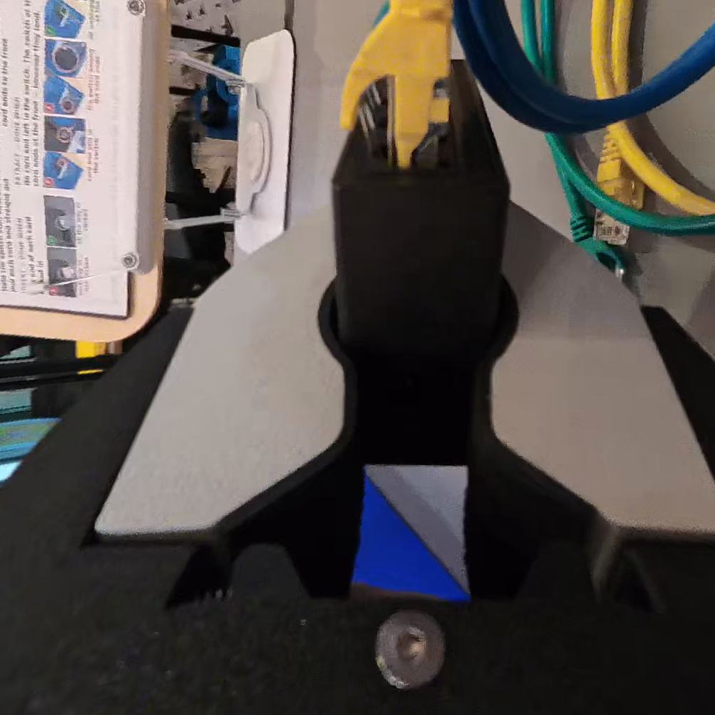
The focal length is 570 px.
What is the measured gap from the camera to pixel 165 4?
1.344 feet

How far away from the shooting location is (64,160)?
45.1cm

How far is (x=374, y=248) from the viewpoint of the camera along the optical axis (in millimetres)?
77

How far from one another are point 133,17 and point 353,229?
1.408ft

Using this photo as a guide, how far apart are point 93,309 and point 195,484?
1.539 ft

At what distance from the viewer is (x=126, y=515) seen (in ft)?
0.233

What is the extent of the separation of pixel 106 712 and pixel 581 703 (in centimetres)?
3.8

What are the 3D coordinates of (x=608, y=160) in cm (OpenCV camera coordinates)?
(9.1, -7.2, 18.8)

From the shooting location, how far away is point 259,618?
0.058m

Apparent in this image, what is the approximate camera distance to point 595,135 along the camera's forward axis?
204 millimetres

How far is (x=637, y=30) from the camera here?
0.180 m

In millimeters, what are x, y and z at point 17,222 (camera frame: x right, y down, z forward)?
(-267, -115, 474)

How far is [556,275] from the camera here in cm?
9.6

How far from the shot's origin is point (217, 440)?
0.253 ft

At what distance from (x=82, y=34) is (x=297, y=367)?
1.514 feet

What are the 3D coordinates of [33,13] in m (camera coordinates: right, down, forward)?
(-0.244, -0.263, 0.419)
